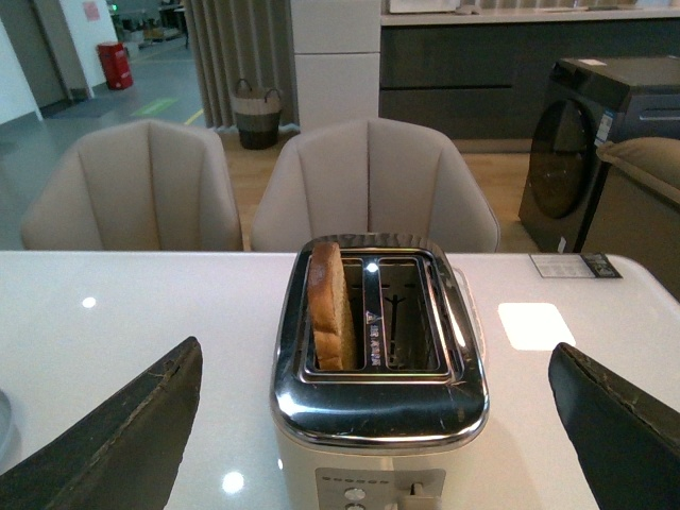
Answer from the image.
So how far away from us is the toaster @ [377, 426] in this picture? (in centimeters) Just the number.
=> 25.6
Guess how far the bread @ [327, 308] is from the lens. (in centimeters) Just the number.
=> 29.8
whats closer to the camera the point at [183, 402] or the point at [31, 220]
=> point at [183, 402]
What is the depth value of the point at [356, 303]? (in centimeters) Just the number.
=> 41.6
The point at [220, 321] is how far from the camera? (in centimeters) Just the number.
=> 62.7
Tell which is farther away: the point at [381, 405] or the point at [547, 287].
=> point at [547, 287]
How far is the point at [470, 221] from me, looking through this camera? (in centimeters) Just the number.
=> 84.0
